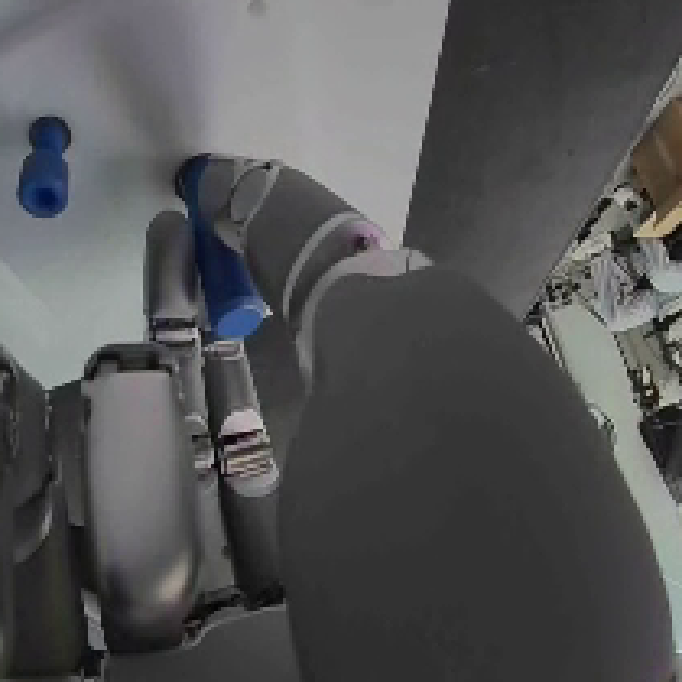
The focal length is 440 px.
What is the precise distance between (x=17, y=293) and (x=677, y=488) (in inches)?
139.67

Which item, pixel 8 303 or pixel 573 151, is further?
pixel 573 151

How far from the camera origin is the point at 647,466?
2643 mm

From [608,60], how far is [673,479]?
10.942ft

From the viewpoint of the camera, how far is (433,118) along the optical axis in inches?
6.44

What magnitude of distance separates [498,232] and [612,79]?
10.1cm

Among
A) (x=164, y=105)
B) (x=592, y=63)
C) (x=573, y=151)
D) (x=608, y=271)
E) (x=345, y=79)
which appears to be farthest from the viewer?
(x=608, y=271)

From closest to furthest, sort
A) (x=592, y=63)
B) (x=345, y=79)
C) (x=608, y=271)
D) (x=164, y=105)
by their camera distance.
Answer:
1. (x=164, y=105)
2. (x=345, y=79)
3. (x=592, y=63)
4. (x=608, y=271)

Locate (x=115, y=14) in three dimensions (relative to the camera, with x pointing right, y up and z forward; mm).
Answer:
(-53, 62, 83)

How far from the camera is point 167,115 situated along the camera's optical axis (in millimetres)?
111

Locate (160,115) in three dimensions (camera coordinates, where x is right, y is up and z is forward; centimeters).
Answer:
(-5.0, 5.1, 11.0)

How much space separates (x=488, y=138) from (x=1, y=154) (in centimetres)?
18.7

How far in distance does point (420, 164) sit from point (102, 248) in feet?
0.437

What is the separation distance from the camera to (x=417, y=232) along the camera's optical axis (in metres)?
0.226

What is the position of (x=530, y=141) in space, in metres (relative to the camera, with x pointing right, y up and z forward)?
(0.092, 0.077, 0.192)

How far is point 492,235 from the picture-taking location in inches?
10.01

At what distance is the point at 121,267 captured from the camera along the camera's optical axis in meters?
0.156

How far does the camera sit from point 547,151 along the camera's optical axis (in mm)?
201

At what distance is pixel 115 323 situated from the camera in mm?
185

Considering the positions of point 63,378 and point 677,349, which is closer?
point 63,378

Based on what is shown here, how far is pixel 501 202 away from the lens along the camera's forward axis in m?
0.228

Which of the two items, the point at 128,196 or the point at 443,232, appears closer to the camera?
the point at 128,196

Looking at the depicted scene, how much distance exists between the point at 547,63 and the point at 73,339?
232 millimetres
